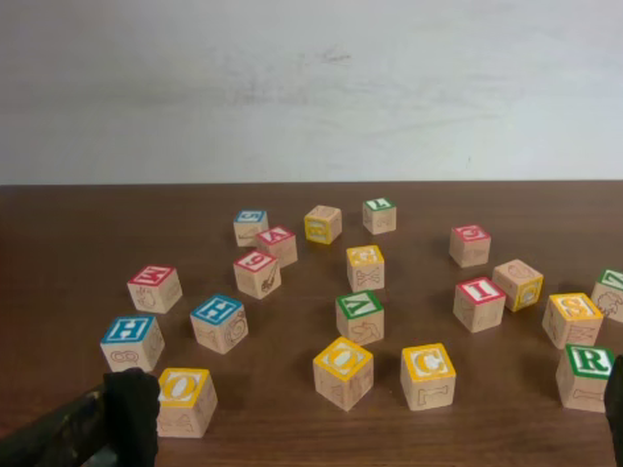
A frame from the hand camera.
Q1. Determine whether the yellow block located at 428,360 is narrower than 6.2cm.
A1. yes

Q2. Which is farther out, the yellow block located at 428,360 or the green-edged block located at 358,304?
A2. Looks like the green-edged block.

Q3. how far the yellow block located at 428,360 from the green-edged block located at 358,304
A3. About 3.0in.

